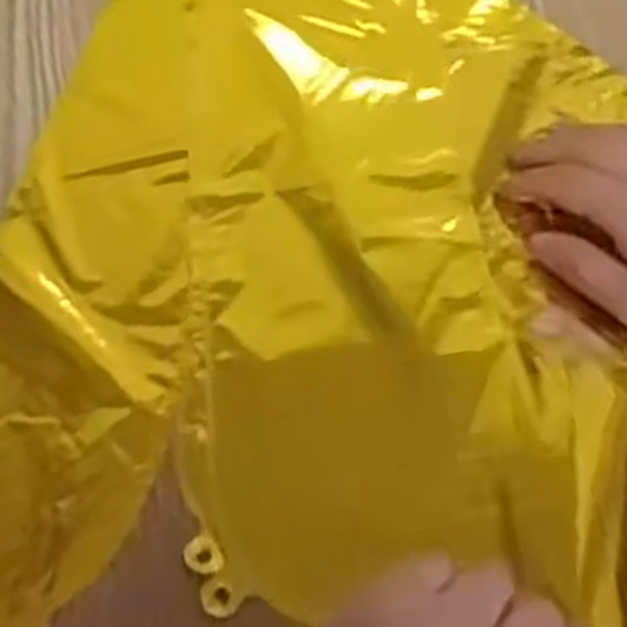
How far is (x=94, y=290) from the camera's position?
51.5 centimetres

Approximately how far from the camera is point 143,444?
491mm

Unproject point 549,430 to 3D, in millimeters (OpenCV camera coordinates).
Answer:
(93, 45, 477)

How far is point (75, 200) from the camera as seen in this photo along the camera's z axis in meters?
0.532

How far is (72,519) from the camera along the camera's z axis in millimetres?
483

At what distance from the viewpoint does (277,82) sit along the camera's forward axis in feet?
1.800

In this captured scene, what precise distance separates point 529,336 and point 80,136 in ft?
0.725

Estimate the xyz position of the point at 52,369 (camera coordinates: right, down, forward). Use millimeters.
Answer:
(-108, 23, 506)

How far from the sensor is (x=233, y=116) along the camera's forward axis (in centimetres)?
54.2

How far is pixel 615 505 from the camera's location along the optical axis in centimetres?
46.5

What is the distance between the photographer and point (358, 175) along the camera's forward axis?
1.738 ft

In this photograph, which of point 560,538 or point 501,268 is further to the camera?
point 501,268

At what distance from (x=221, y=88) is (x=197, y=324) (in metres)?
0.116

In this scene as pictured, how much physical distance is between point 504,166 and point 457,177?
0.023 m

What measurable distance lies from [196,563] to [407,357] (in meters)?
0.115

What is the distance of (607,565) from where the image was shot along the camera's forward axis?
0.456 m

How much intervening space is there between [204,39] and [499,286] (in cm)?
18.4

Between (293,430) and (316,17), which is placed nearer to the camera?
(293,430)

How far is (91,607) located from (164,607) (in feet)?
0.094

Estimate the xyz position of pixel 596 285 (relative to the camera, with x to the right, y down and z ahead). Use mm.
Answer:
(115, -12, 485)
